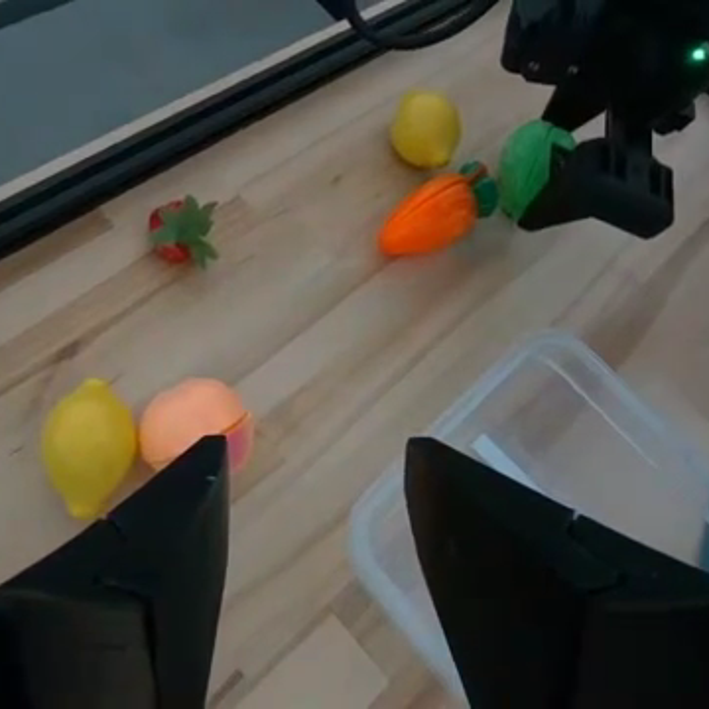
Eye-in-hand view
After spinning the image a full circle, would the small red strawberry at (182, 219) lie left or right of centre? left
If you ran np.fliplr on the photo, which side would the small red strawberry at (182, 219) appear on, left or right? right
